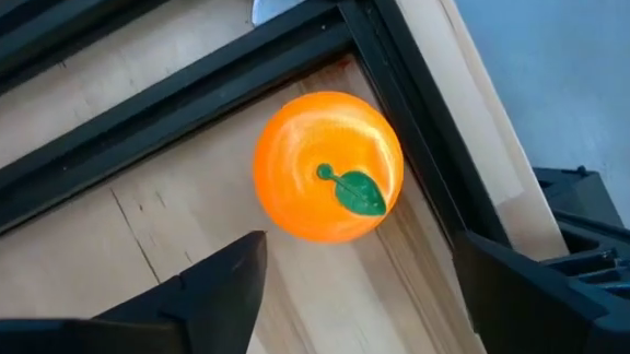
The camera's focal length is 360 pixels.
For alignment with the green leaf at (329, 167), how should the TCP move across and up or down in its own frame?
=> 12 millimeters left, 25 millimeters up
Would you say the black frame rail at (409, 87) is left or right of the gripper?
=> right
How much more must the gripper move forward for its fingers to be level with the black frame rail at (409, 87)?
=> 36 millimeters
wrist cam says up or down from the gripper axis for the black frame rail at (409, 87)?
=> up
